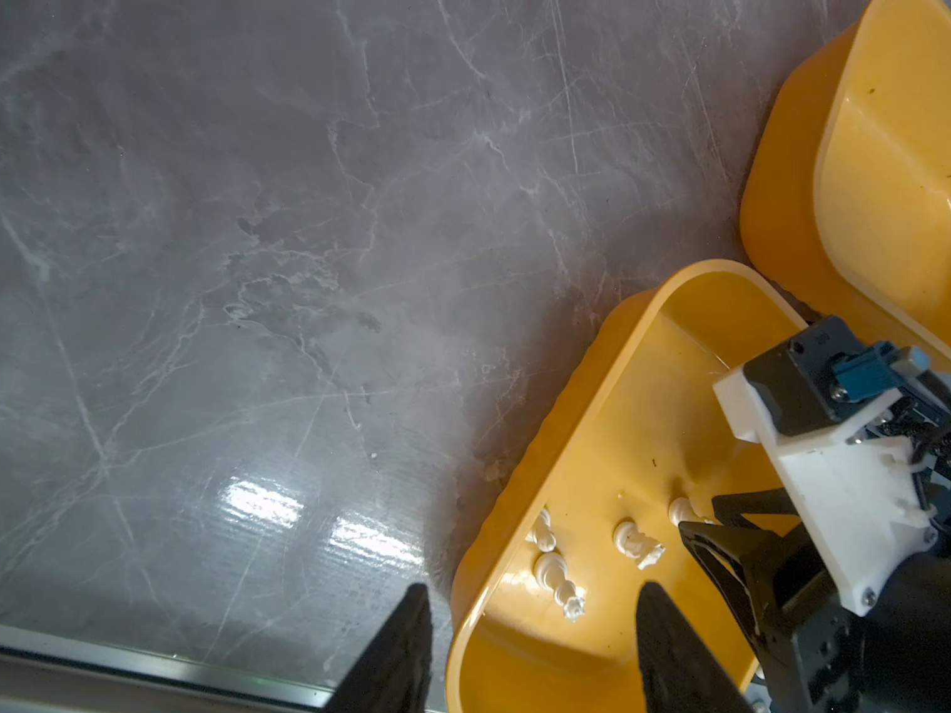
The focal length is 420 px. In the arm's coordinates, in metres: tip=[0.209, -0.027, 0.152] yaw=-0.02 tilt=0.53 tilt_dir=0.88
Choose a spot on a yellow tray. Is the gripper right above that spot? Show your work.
Yellow tray: pixel (632, 441)
Going straight down, the gripper lands at: (441, 451)
Gap right in the image ≈ 0.117 m
Gap up in the image ≈ -0.004 m
Image right, in the arm's axes = (cos(yaw), sin(yaw)) = (cos(-0.02), sin(-0.02)) = (1.000, -0.020)
Image up, in the arm's axes = (-sin(yaw), cos(yaw)) = (0.020, 1.000)
Move = gap right * image right + gap up * image up = 0.117 * (1.000, -0.020) + (-0.004) * (0.020, 1.000) = (0.117, -0.006) m
Goal = tip + move = (0.209, -0.027) + (0.117, -0.006) = (0.326, -0.033) m
Length of the move = sqrt(0.117^2 + (-0.006)^2) = 0.117 m
Lined up (within 0.02 m)? 0.117 >= 0.02, so no
